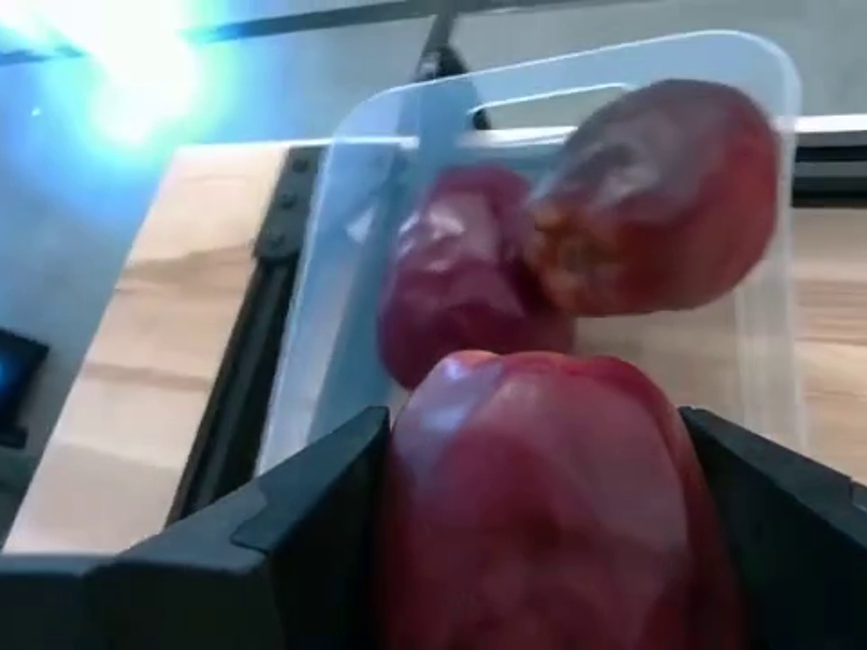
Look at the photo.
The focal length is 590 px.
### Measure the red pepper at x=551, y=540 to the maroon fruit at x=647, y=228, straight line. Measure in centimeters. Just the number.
8.7

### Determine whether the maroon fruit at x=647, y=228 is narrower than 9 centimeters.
Yes

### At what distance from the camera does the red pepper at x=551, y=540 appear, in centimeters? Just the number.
7.5

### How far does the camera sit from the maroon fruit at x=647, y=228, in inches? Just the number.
5.5

